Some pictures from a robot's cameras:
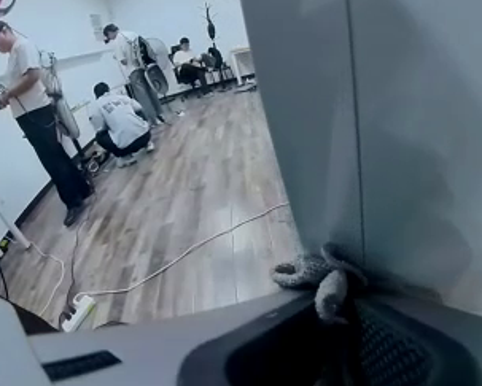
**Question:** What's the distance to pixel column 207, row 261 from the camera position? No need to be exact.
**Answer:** 131 centimeters

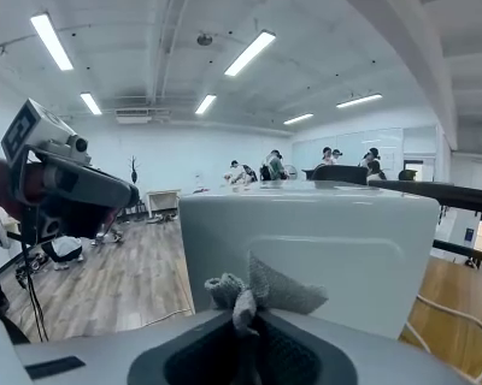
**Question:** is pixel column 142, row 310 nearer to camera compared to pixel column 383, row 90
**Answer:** yes

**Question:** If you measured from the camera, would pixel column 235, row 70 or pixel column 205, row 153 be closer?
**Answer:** pixel column 235, row 70

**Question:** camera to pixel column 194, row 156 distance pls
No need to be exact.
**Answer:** 561 centimeters

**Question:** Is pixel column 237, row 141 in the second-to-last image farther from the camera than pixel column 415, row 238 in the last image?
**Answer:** yes

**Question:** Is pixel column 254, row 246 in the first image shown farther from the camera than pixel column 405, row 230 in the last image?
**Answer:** yes

